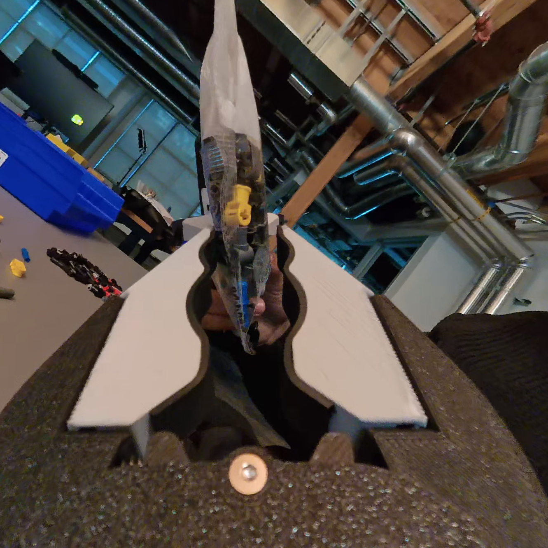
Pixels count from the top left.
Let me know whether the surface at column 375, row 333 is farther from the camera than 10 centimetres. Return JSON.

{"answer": false}

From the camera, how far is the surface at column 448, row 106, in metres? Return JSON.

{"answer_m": 3.328}

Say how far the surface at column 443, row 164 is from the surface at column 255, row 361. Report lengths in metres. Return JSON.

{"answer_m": 2.827}

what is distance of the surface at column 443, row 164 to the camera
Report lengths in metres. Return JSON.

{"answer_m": 2.683}

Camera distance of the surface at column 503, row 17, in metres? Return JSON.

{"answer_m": 2.055}

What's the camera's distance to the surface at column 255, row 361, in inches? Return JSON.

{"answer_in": 15.1}

